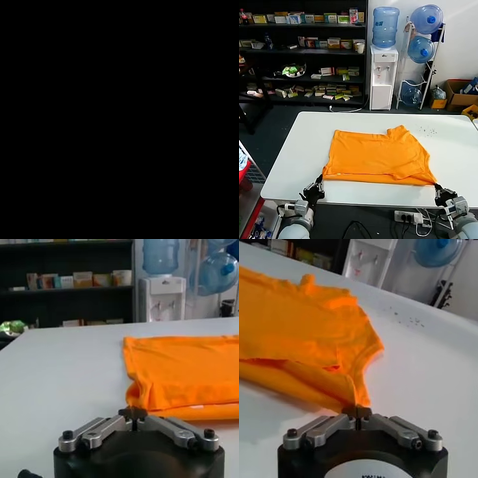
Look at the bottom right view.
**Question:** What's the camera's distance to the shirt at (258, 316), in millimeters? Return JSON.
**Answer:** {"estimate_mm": 342}

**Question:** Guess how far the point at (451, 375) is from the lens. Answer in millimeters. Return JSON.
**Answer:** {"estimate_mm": 384}

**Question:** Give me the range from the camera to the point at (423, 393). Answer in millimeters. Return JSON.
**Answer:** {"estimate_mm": 322}

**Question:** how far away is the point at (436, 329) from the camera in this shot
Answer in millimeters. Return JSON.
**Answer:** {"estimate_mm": 527}

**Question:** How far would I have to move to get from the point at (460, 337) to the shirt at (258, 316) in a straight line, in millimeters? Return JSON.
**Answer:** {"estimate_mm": 454}

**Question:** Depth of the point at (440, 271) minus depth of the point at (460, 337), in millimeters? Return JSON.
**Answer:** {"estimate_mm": 1255}

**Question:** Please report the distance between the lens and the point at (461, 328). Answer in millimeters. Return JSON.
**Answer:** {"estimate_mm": 580}

